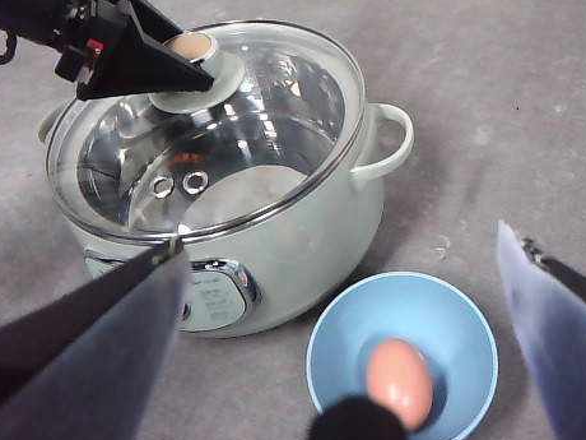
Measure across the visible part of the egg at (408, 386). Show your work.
Physical size: about 5.0 cm
Endpoints: (371, 354), (431, 406)
Apparent size = sqrt((431 - 371)^2 + (406 - 354)^2) = 79 px
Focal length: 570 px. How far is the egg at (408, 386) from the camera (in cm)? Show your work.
Depth = focal length * physical size / apparent size = 570 * 5.0 / 79 = 36.1 cm
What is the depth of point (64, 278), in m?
0.506
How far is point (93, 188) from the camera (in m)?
0.419
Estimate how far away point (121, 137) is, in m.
0.462
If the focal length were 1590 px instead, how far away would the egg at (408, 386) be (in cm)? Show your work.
Depth = focal length * physical size / apparent size = 1590 * 5.0 / 79 = 100.6 cm
